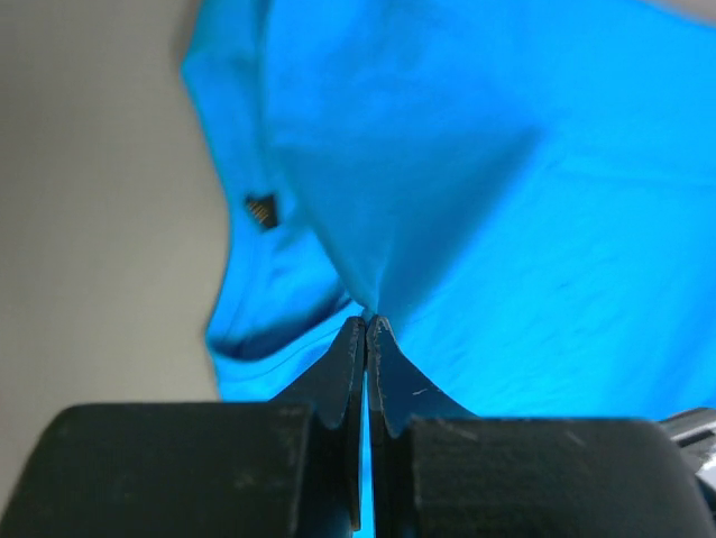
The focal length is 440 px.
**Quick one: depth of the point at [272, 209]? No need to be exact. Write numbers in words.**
twenty-two centimetres

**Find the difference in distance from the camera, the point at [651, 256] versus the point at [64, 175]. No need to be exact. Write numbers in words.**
seventeen centimetres

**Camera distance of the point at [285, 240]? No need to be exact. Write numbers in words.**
twenty-three centimetres

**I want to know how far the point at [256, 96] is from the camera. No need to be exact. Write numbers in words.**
nineteen centimetres

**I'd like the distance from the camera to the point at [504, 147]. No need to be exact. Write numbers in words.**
twenty-five centimetres

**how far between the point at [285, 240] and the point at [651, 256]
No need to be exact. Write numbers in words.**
thirty-one centimetres

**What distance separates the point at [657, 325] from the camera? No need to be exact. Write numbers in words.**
forty centimetres

